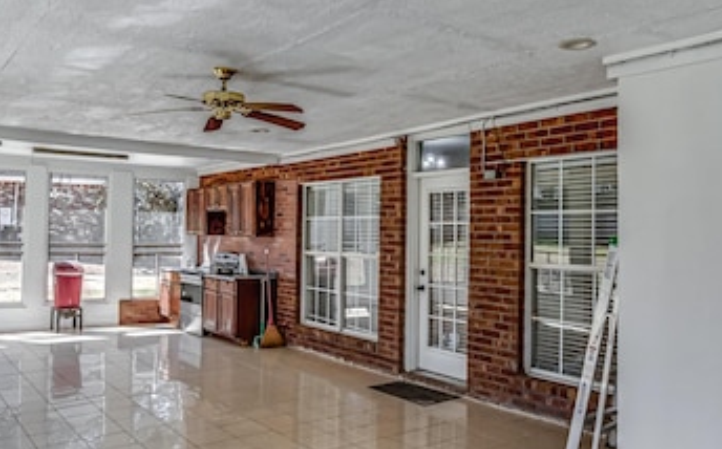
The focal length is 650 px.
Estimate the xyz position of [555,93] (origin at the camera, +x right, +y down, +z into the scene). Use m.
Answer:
(1.42, -0.96, 4.94)

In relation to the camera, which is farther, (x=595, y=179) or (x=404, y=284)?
(x=404, y=284)

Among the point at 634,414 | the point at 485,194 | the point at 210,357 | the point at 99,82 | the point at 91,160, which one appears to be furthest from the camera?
the point at 91,160

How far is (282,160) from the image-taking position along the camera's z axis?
8.53m

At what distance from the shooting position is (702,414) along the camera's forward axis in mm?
3582

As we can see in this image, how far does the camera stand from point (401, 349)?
6.61m

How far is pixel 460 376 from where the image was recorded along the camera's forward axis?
625 centimetres

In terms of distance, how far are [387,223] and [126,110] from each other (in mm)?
2799

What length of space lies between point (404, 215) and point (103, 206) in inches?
211

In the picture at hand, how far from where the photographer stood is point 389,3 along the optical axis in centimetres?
314

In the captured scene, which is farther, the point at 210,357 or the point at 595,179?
the point at 210,357

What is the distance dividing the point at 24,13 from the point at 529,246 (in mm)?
4033

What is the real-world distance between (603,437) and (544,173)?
6.93ft

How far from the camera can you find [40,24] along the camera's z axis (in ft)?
11.1

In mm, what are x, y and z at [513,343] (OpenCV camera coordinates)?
(1275, 1011, 5492)

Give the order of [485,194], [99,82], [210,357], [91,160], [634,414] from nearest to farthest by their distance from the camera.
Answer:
[634,414] < [99,82] < [485,194] < [210,357] < [91,160]

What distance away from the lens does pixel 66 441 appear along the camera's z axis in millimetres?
4301

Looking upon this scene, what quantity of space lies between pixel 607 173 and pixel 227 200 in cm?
562

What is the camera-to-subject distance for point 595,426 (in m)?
4.48

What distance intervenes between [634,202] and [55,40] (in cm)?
348

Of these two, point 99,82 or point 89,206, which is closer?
point 99,82

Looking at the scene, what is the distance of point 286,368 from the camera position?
698cm

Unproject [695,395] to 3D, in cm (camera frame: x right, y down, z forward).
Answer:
(183, 95, 361)
